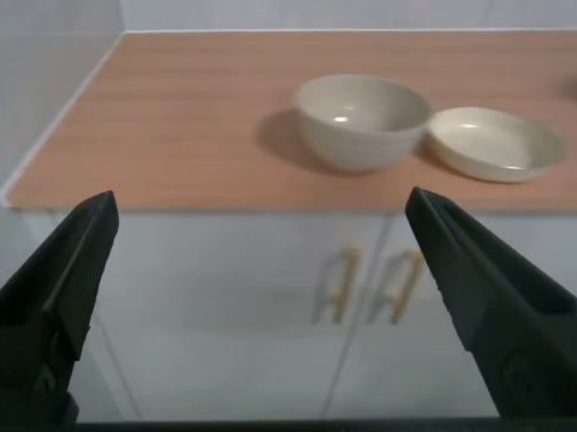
Could a parallel gripper set to 6 cm close around the bowl? No.
Estimate depth: the bowl. A rough figure will do. Approximately 47 cm.
